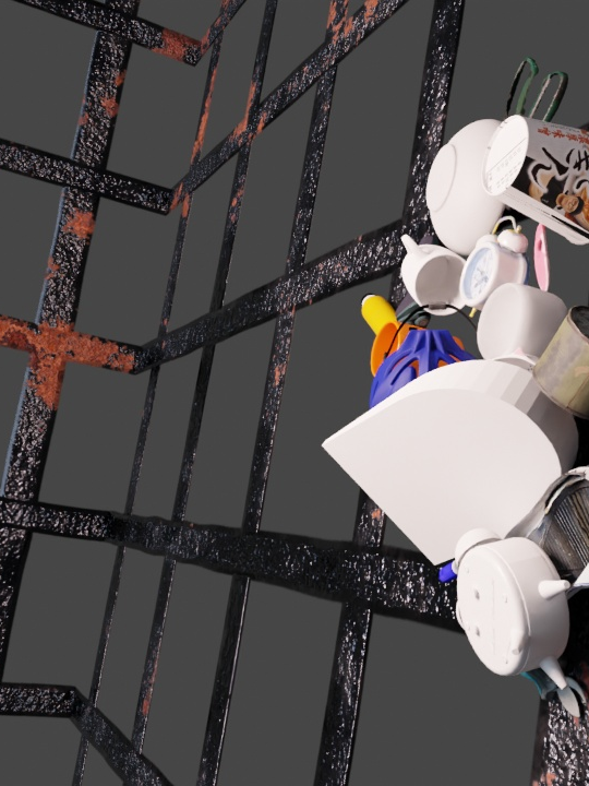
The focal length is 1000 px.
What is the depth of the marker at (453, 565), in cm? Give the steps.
Opposite edges: (442, 583), (492, 537)
True size parallel to the image plane ~ 7.6 cm
Size in the image = sqrt((492 - 442)**2 + (583 - 537)**2) = 68 px
Distance = focal length * true size / size in the image = 1000 * 7.6 / 68 = 111.8 cm
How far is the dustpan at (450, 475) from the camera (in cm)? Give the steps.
Opposite edges: (368, 496), (526, 362)
True size parallel to the image plane ~ 21.9 cm
Size in the image = sqrt((526 - 368)**2 + (496 - 362)**2) = 207 px
Distance = focal length * true size / size in the image = 1000 * 21.9 / 207 = 105.8 cm
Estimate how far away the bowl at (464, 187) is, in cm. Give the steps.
Opposite edges: (461, 129), (469, 254)
True size parallel to the image plane ~ 16.2 cm
Size in the image = sqrt((469 - 461)**2 + (254 - 129)**2) = 125 px
Distance = focal length * true size / size in the image = 1000 * 16.2 / 125 = 129.6 cm
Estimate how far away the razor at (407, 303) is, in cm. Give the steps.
Opposite edges: (426, 232), (419, 327)
True size parallel to the image plane ~ 13.2 cm
Size in the image = sqrt((426 - 419)**2 + (327 - 232)**2) = 95 px
Distance = focal length * true size / size in the image = 1000 * 13.2 / 95 = 138.9 cm
